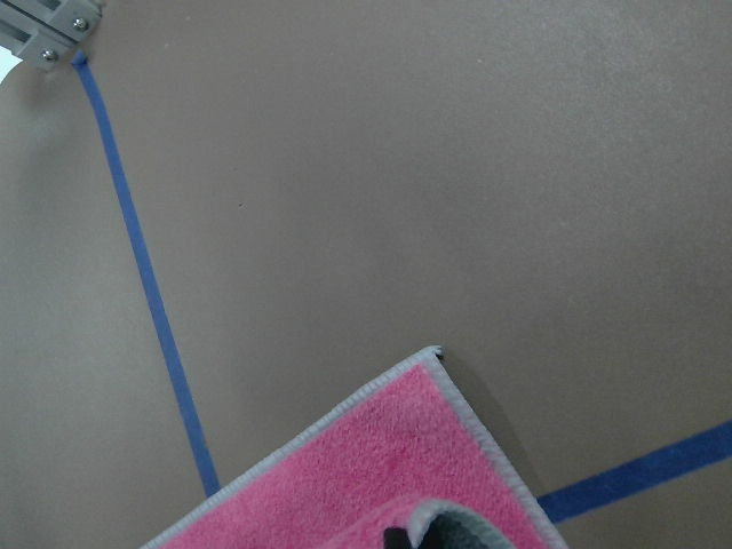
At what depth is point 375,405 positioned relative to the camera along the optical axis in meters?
0.228

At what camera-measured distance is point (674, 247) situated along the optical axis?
18.8 centimetres

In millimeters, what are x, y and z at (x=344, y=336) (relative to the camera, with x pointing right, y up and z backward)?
(-10, -30, -244)

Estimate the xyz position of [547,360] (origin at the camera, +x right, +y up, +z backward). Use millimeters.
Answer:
(69, -34, -202)

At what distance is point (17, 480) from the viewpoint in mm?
335

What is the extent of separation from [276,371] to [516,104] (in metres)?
0.164

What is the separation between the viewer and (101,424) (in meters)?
0.308

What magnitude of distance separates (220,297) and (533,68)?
0.617ft

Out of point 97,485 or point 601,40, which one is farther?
point 97,485

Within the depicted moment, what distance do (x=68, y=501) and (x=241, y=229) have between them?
0.642 feet

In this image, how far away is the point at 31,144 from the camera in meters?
0.383

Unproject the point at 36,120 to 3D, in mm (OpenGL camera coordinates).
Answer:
(-242, 111, -385)

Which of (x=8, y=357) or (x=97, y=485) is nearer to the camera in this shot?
(x=97, y=485)

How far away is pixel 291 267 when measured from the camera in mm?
263

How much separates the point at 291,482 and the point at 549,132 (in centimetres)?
19.1

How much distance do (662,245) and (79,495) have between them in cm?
33.0

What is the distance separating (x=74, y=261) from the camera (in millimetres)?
341

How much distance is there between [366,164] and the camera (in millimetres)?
252

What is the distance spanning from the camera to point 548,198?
0.693 ft

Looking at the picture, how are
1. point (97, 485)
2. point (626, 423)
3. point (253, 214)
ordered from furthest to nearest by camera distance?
point (97, 485) → point (253, 214) → point (626, 423)

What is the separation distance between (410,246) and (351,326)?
0.046 m

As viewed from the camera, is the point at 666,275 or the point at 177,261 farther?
the point at 177,261

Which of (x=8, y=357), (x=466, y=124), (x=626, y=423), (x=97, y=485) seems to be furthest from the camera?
(x=8, y=357)
